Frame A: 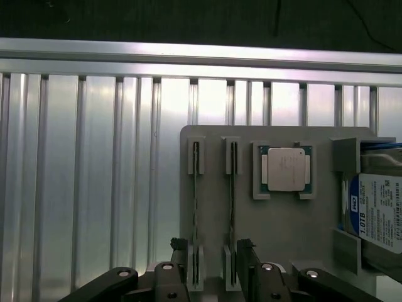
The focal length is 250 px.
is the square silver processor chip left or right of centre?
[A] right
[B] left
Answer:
[A] right
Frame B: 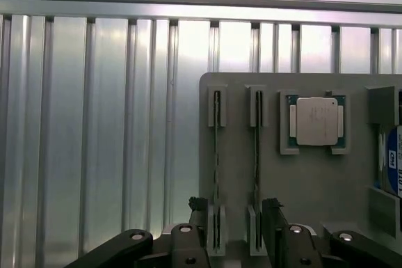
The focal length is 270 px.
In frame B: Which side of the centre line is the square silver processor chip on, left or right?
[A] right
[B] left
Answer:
[A] right
